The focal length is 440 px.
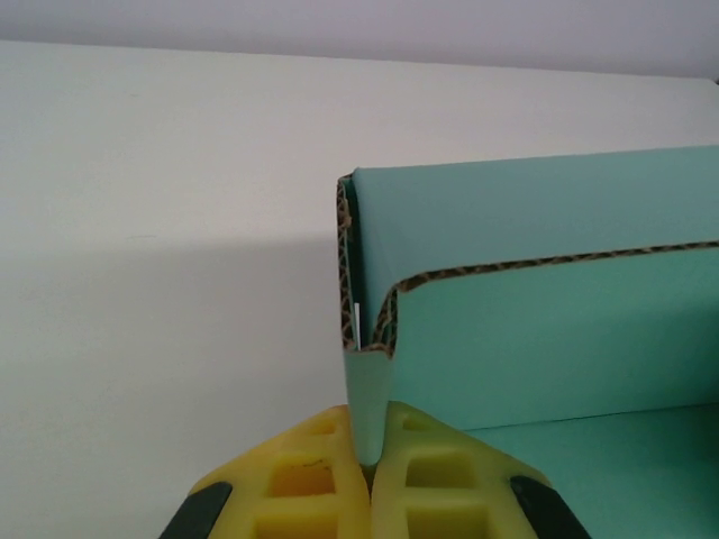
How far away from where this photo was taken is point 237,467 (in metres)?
0.068

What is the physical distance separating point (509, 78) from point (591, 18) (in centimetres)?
12.4

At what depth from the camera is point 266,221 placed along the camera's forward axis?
31.5 cm

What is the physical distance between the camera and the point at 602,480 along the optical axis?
17.3 cm

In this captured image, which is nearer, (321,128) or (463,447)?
(463,447)

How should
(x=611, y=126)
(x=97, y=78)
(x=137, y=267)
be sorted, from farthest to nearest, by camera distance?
1. (x=611, y=126)
2. (x=97, y=78)
3. (x=137, y=267)

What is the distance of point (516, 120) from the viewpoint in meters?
0.478

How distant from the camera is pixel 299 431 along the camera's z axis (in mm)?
79

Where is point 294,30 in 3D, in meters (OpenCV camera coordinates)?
(-0.068, -0.265, 0.486)

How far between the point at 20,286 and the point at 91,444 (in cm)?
10.6

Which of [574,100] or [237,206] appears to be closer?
[237,206]

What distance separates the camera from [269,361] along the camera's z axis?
0.249m

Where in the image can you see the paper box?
[539, 326]

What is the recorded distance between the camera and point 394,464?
0.068m

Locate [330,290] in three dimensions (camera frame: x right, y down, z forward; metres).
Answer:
(-0.016, 0.013, 0.288)

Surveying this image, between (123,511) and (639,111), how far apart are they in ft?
2.177

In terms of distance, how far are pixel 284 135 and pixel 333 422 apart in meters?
0.337

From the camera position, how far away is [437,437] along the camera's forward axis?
7.6cm
